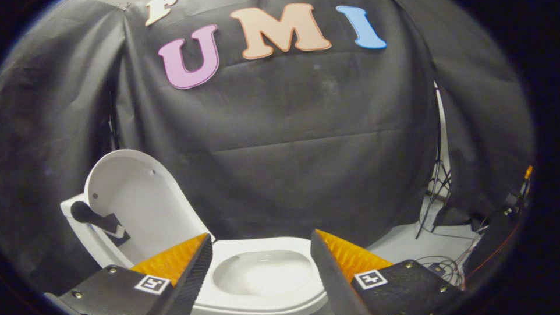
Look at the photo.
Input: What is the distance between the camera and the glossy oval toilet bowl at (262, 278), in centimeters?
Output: 41.7 cm
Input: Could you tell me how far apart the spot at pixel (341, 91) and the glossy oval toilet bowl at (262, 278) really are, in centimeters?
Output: 77.3 cm
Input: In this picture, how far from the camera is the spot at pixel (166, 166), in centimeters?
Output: 77.6 cm
